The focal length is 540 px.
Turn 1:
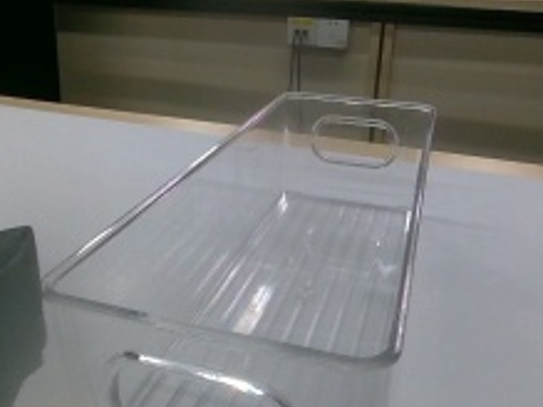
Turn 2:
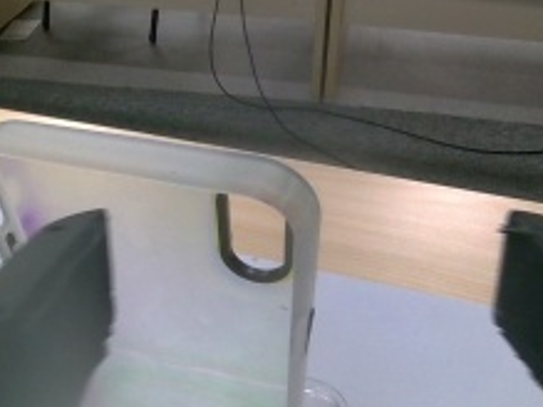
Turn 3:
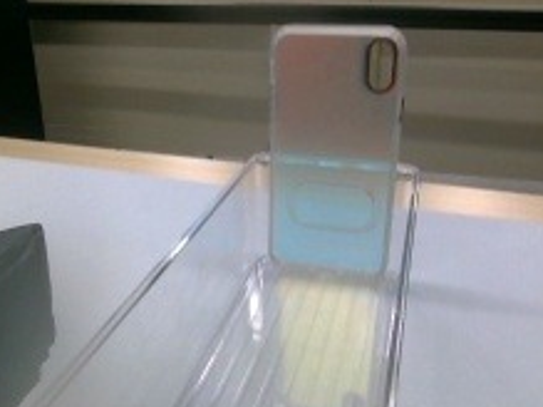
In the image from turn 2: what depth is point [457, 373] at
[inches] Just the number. 8.9
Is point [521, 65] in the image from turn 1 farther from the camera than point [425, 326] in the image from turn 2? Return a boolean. True
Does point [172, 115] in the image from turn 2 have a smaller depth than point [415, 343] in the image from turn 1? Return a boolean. False
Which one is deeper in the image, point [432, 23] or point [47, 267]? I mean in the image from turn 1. point [432, 23]
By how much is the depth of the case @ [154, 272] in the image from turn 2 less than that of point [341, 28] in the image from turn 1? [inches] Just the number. 53.9
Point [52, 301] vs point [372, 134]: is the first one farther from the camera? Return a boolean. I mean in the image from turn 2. False
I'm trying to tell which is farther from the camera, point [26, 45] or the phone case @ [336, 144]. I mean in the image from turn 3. point [26, 45]
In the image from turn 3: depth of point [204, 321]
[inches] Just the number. 10.6
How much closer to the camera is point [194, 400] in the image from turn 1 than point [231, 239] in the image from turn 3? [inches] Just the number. 4.7
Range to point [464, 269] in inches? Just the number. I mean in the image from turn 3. 13.6
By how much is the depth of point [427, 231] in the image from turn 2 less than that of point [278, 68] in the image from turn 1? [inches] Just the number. 49.7
